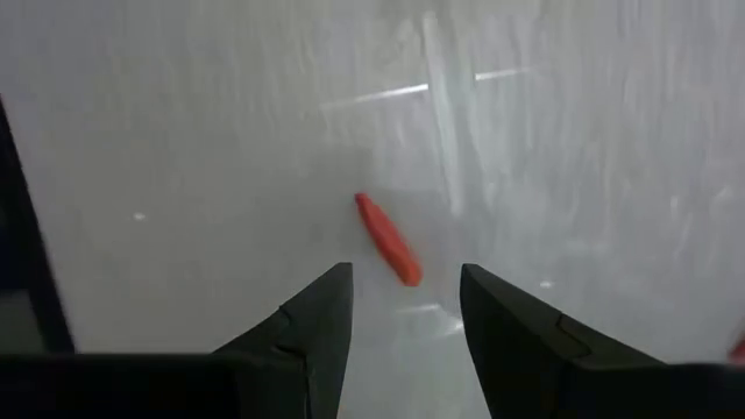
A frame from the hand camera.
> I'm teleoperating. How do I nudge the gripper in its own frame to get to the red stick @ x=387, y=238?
0.3 cm to the left, 2.6 cm down, 8.3 cm forward
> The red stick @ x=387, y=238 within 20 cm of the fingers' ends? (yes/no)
yes
